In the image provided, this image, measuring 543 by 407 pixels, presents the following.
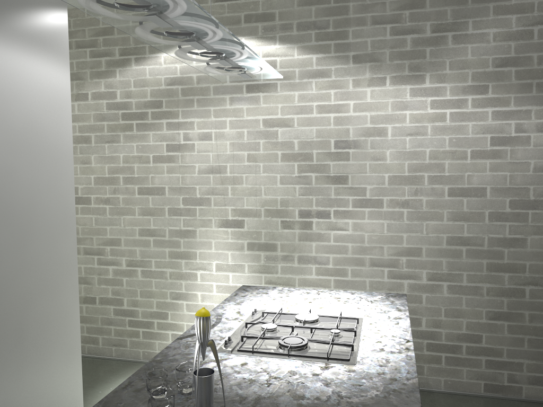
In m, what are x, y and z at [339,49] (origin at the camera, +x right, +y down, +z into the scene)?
(0.50, -1.13, 3.43)

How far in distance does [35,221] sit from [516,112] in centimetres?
307

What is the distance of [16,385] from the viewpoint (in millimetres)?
2363

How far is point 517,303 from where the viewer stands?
3268mm

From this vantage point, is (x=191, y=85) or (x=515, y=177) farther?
(x=191, y=85)

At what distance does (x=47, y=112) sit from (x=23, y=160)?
330 mm

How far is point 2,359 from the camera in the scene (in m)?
2.28

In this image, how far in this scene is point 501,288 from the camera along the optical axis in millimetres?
3286

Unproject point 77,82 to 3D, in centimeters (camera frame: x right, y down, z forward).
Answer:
(-164, -102, 397)

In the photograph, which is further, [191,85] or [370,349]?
[191,85]

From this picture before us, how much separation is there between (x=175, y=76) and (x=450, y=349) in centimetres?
294

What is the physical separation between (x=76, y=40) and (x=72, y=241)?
203 centimetres

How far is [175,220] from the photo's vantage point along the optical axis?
3.85m

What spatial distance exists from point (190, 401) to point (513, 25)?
3.12 m

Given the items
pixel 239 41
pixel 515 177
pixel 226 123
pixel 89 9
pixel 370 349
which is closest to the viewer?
pixel 89 9

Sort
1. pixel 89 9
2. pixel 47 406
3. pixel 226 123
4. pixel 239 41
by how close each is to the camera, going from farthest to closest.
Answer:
pixel 226 123
pixel 47 406
pixel 239 41
pixel 89 9

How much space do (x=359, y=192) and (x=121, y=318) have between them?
2.29 meters

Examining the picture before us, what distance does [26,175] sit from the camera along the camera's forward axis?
241 cm

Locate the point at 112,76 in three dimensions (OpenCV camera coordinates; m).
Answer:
(-1.32, -1.05, 3.89)

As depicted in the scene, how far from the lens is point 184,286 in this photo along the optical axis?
12.7 feet

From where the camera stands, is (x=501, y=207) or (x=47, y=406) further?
(x=501, y=207)

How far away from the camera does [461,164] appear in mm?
3289

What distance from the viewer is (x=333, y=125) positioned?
11.4 feet
